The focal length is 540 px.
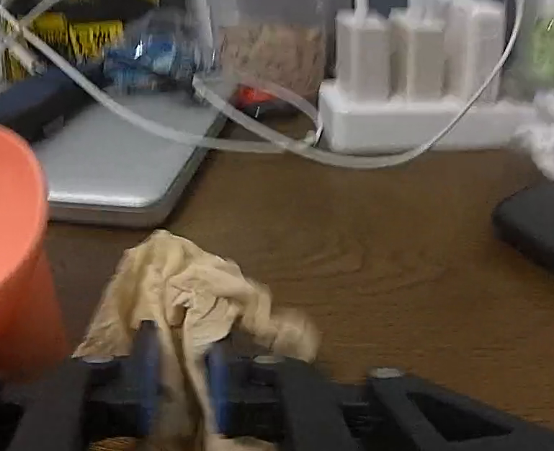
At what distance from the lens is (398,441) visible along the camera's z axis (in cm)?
7.5

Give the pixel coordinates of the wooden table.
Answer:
(398,259)

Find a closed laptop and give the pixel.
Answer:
(124, 157)

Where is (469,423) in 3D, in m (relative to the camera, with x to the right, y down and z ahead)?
(0.033, 0.032, 0.080)

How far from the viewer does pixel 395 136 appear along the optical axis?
34.3 cm

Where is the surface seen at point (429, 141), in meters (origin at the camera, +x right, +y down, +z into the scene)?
(0.103, -0.055, 0.346)

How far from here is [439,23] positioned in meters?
0.328

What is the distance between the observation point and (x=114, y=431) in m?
0.090

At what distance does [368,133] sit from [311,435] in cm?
28.7

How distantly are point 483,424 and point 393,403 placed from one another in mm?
16

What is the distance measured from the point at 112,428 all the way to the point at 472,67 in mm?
330

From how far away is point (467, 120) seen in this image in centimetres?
34.2

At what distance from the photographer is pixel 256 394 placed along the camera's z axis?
9.9cm

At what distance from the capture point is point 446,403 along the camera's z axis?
85 mm

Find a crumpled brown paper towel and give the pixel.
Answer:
(181, 288)

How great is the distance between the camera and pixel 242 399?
97 millimetres
